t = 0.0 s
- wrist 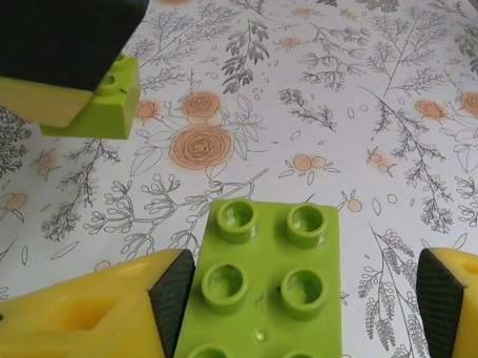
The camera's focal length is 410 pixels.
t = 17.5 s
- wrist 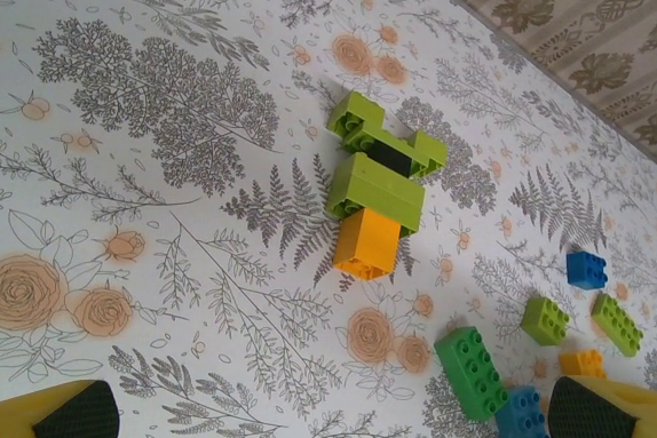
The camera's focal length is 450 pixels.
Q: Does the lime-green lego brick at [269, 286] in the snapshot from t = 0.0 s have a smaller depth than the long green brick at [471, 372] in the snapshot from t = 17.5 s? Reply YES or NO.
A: YES
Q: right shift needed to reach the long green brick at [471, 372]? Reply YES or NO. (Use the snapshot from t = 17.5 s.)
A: YES
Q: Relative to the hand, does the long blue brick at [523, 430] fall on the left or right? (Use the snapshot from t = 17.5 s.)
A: right
